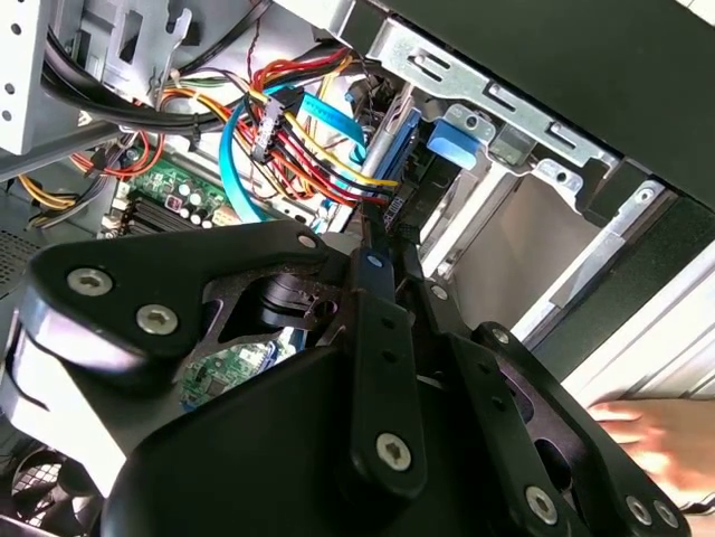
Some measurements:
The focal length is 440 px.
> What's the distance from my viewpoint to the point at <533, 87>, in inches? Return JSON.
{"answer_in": 4.9}
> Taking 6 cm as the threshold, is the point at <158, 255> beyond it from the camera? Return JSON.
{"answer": true}
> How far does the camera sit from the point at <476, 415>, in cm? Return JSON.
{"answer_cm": 7.9}
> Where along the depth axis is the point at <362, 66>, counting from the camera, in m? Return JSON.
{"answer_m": 0.227}
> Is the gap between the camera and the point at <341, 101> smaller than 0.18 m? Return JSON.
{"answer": false}
